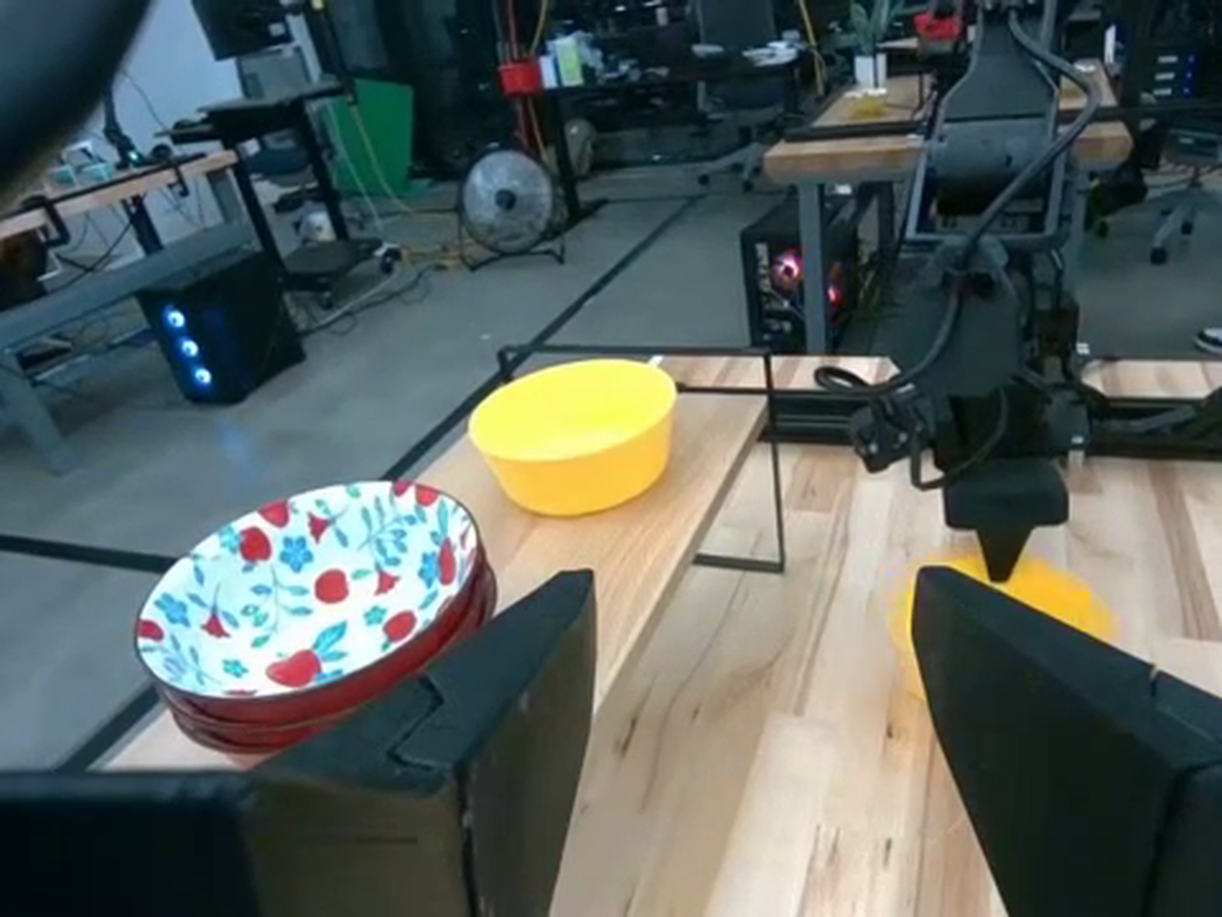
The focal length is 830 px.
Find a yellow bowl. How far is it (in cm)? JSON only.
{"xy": [571, 429], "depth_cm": 48.1}
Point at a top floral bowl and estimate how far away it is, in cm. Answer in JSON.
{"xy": [288, 620], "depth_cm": 33.8}
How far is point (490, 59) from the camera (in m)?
4.725
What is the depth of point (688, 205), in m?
4.850
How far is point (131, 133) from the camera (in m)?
3.444
